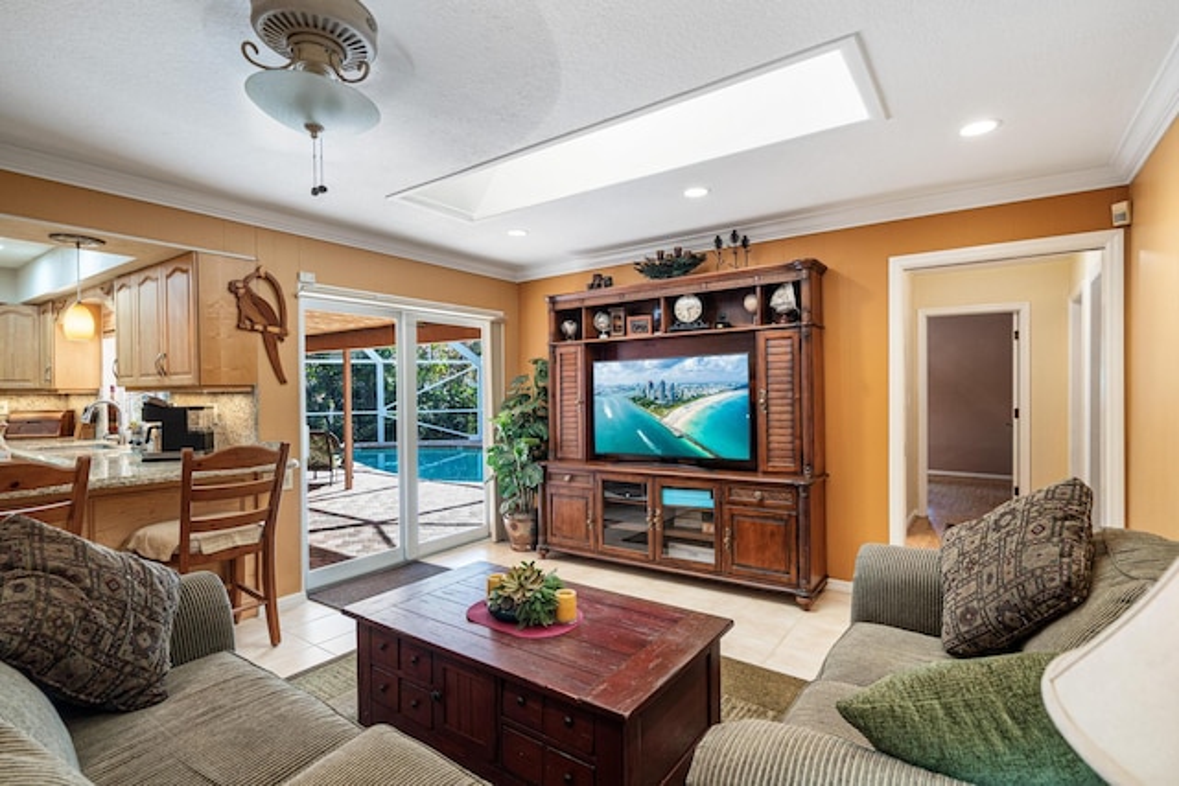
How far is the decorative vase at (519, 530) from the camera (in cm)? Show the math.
Opposite edges: (519, 513), (519, 551)
Physical span ≈ 31.9 cm
Apparent span = 551 - 513 = 38 px
Focal length ≈ 580 px
Depth = focal length × physical span / apparent span = 580 × 31.9 / 38 = 486.9 cm
